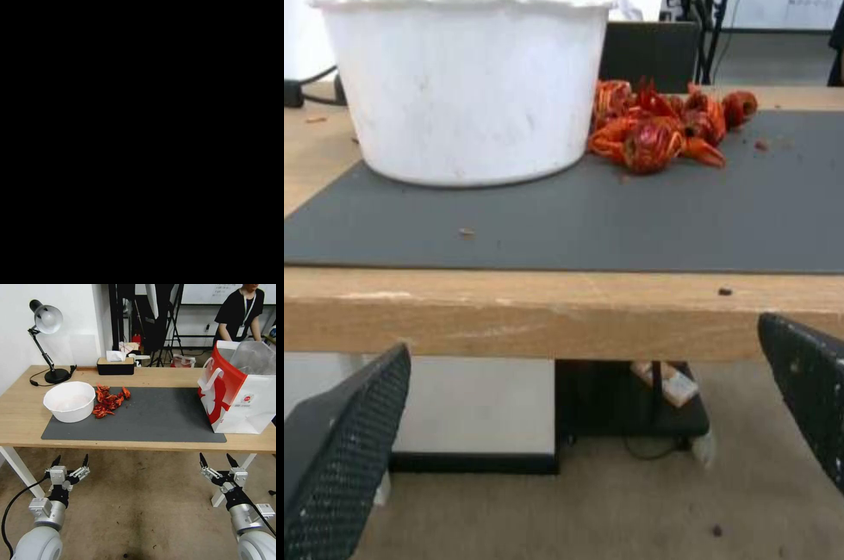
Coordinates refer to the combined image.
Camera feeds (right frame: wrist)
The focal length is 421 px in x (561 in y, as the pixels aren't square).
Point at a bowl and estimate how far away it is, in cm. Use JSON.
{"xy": [469, 86], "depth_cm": 25.1}
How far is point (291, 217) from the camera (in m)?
0.246
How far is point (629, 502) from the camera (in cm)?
107.4
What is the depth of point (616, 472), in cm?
113.7
